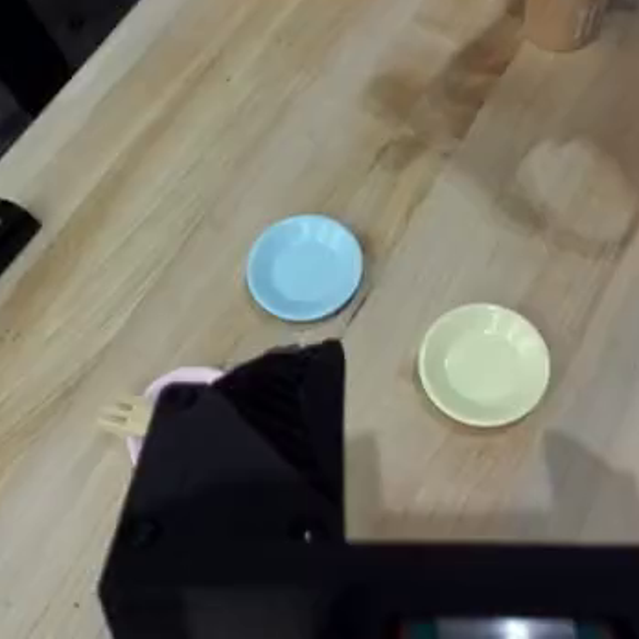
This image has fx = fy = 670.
<question>Estimate the pale yellow plate @ [485, 365]'s real width, not how big it looks in the image. Measure in cm. Reply in plain English.</question>
<answer>7.9 centimeters</answer>
<question>Can the hand, opened 4 centimeters, get around the light blue plate @ [304, 269]? Answer yes or no.</question>
<answer>No</answer>
<question>I'd like the distance from the camera to the light blue plate @ [304, 269]. Measure in cm. Reply in plain English.</question>
<answer>The camera is 45.9 centimeters from the light blue plate @ [304, 269].</answer>
<question>Give me the range from the camera to the pale yellow plate @ [485, 365]. Measure in cm. Reply in plain English.</question>
<answer>Depth: 41.9 centimeters.</answer>
